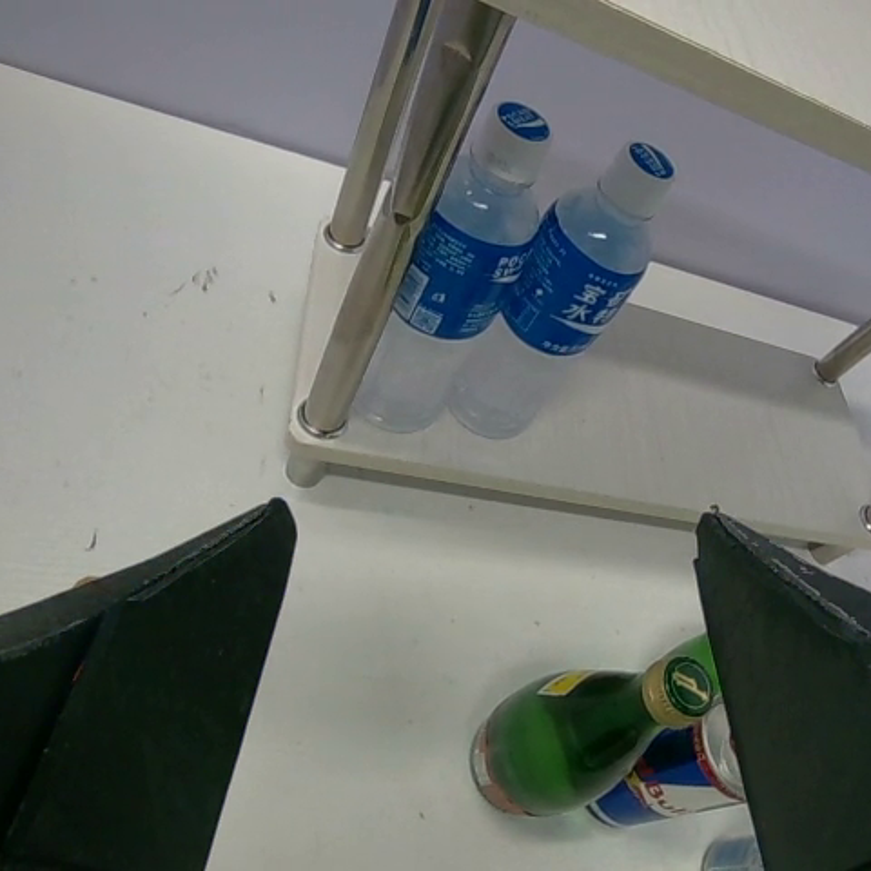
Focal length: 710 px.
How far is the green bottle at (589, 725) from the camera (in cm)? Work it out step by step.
True span ≈ 5.6 cm
Opposite edges: (559, 674), (620, 775)
Apparent span = √((620 − 559)² + (775 − 674)²) = 118 px
Depth = focal length × true span ÷ apparent span = 710 × 5.6 ÷ 118 = 33.7 cm
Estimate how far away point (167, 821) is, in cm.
10.1
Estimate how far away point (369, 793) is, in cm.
39.3
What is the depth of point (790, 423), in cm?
62.2
